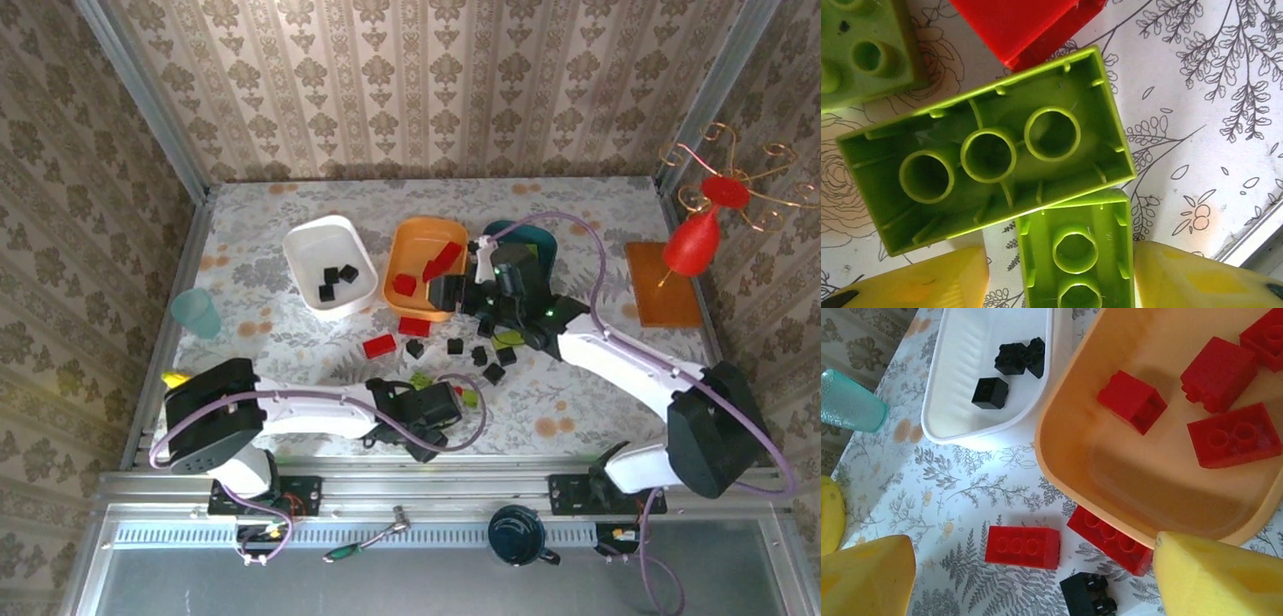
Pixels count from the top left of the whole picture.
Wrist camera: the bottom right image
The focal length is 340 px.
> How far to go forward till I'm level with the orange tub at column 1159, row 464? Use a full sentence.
Along the gripper's pointing direction, the orange tub at column 1159, row 464 lies ahead of the fingertips by 15.5 cm.
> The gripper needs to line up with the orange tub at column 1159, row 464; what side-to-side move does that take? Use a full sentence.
The lateral shift required before the jaws line up with the orange tub at column 1159, row 464 is 10.0 cm right.
